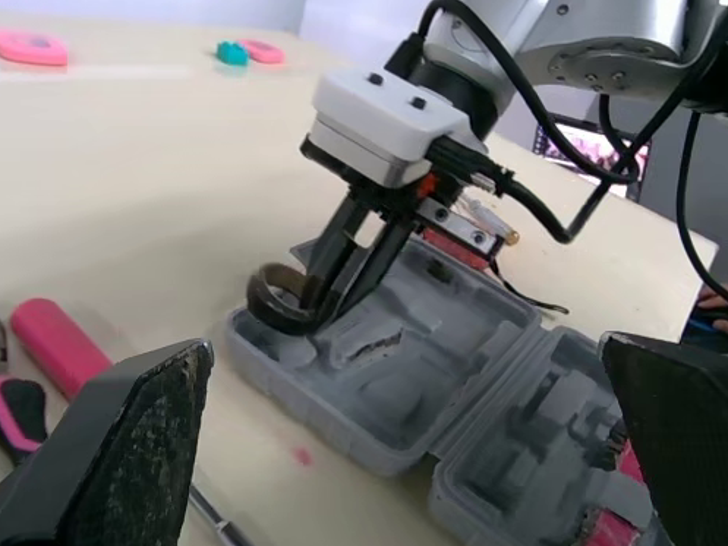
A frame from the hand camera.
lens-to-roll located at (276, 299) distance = 287mm.
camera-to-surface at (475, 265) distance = 443mm.
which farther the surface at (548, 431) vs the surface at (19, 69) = The surface at (19, 69).
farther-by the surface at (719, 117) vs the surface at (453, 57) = 48mm.
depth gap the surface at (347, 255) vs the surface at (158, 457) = 205mm.
